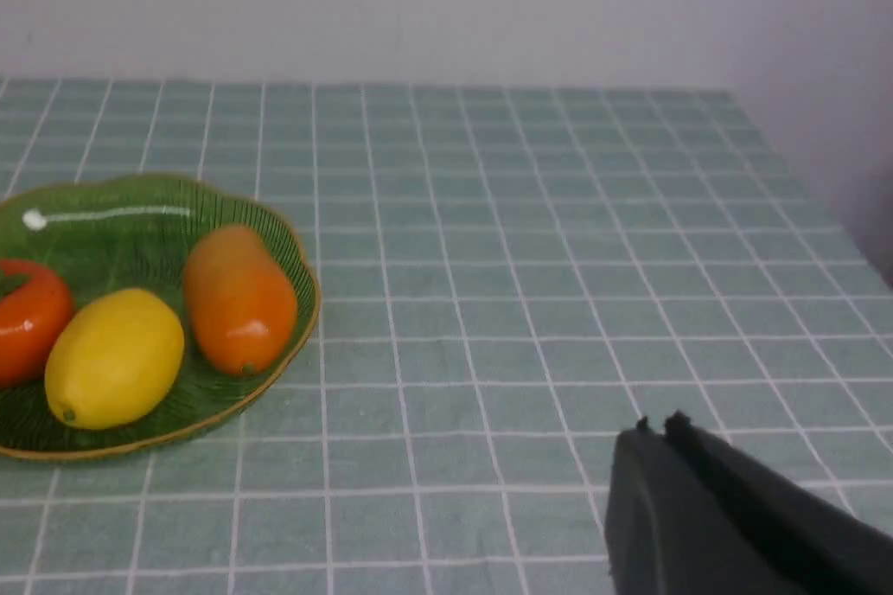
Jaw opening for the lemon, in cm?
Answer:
8.5
